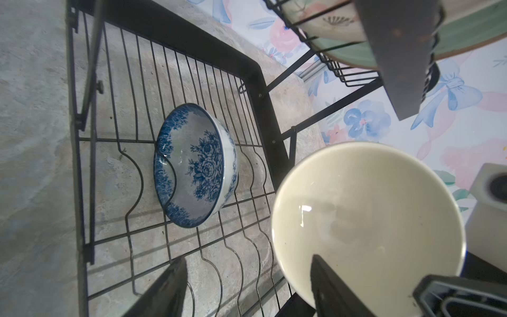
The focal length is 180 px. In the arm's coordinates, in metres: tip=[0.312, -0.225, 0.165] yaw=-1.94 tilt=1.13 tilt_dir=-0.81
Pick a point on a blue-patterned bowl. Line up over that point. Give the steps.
Blue-patterned bowl: at (194, 159)
Spot straight below the gripper: (154, 267)
Gap right in the picture: about 0.010 m
Gap up in the picture: about 0.112 m
Picture right, in the arm's axes = (cos(yaw), sin(yaw)) = (cos(-1.94), sin(-1.94)) = (-0.361, -0.933)
Picture up, in the arm's axes = (-sin(yaw), cos(yaw)) = (0.933, -0.361)
Move = gap right * picture right + gap up * picture up = 0.010 * (-0.361, -0.933) + 0.112 * (0.933, -0.361) = (0.101, -0.050) m
New position = tip + move = (0.312, -0.225) + (0.101, -0.050) = (0.413, -0.275) m
Distance to move = sqrt(0.101^2 + (-0.050)^2) = 0.113 m
Lined up already (within 0.02 m)? 0.113 >= 0.02, so no
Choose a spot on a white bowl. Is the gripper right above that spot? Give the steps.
White bowl: at (365, 209)
Spot straight below the gripper: (154, 267)
Gap right in the picture: about 0.096 m
Gap up in the picture: about 0.036 m
Picture right, in the arm's axes = (cos(yaw), sin(yaw)) = (cos(-1.94), sin(-1.94)) = (-0.361, -0.933)
Picture up, in the arm's axes = (-sin(yaw), cos(yaw)) = (0.933, -0.361)
Move = gap right * picture right + gap up * picture up = 0.096 * (-0.361, -0.933) + 0.036 * (0.933, -0.361) = (-0.001, -0.103) m
New position = tip + move = (0.312, -0.225) + (-0.001, -0.103) = (0.311, -0.328) m
Distance to move = sqrt((-0.001)^2 + (-0.103)^2) = 0.103 m
Lined up (within 0.02 m)? 0.103 >= 0.02, so no
